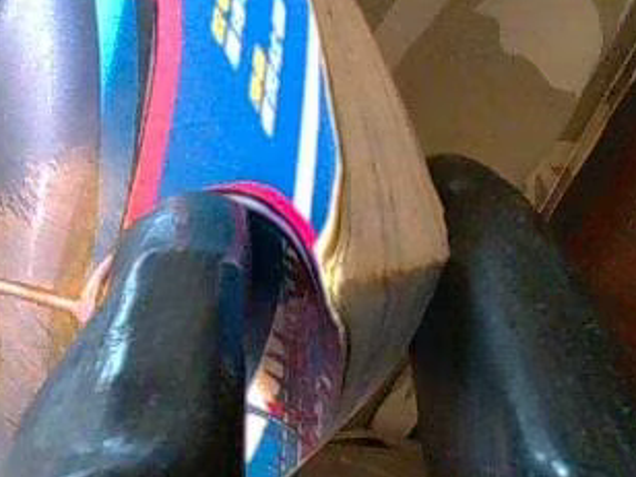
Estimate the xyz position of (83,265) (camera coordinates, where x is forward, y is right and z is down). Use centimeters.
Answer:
(12.3, -3.6, 0.4)

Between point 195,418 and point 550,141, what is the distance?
19.4cm

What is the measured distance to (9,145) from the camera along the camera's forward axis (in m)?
0.129

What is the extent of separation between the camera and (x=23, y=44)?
0.126 meters

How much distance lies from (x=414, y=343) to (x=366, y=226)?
1.3cm

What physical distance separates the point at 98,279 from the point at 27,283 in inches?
0.56

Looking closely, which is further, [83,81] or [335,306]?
[83,81]

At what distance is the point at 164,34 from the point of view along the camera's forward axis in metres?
0.115

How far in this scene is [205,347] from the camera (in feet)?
0.206

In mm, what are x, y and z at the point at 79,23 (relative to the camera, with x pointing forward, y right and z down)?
(122, -35, -31)

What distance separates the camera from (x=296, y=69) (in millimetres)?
95

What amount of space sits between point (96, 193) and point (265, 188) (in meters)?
0.039

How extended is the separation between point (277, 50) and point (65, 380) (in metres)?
0.052

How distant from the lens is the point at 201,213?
7.6 cm

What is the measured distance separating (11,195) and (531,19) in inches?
5.46

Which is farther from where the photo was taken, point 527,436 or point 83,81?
point 83,81

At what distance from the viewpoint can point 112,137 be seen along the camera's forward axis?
0.394ft

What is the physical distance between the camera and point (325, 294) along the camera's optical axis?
7.9 cm

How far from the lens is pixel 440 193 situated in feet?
0.275

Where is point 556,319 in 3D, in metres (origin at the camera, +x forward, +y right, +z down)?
(0.064, 0.019, 0.006)
